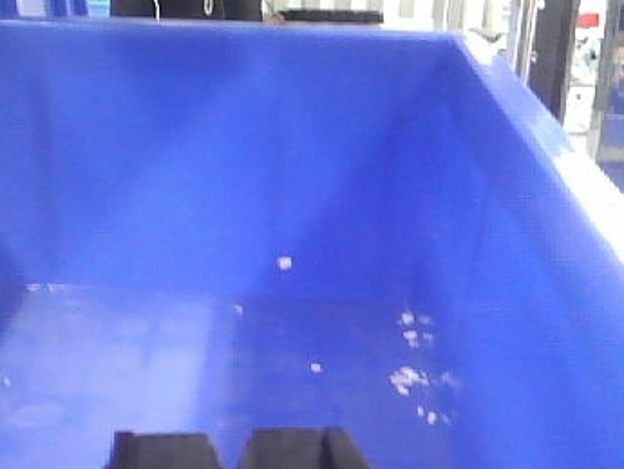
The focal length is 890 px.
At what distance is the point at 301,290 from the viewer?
0.550 m

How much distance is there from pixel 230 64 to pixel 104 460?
22.4 centimetres

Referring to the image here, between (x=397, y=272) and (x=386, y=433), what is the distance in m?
0.131

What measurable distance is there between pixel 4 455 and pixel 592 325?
0.896ft

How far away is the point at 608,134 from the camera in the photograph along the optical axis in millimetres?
921

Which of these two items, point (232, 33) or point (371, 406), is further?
point (232, 33)

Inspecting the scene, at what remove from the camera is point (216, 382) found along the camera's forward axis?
0.467m

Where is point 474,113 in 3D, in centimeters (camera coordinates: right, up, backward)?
(7.4, 5.5, -42.1)

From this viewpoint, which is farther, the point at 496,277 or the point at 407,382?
the point at 407,382

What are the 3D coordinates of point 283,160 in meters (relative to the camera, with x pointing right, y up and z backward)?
(-0.017, 0.043, -0.519)

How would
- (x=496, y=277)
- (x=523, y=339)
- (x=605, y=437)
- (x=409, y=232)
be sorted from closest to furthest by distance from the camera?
(x=605, y=437) < (x=523, y=339) < (x=496, y=277) < (x=409, y=232)

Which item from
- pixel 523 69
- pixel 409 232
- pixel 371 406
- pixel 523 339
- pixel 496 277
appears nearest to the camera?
pixel 523 339

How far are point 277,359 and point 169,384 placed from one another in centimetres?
6.3

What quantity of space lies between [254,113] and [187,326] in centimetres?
12.9

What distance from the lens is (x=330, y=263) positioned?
1.785 feet

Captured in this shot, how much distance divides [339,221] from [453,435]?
149 millimetres

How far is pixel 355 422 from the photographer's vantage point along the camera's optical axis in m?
0.445

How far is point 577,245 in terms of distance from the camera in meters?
0.275

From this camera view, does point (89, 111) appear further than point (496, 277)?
Yes

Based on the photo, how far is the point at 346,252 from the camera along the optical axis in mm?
542

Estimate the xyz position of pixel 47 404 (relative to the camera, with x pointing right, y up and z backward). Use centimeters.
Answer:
(-13.2, -8.6, -44.0)

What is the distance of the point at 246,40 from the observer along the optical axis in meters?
0.493

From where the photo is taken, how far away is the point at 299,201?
529 millimetres
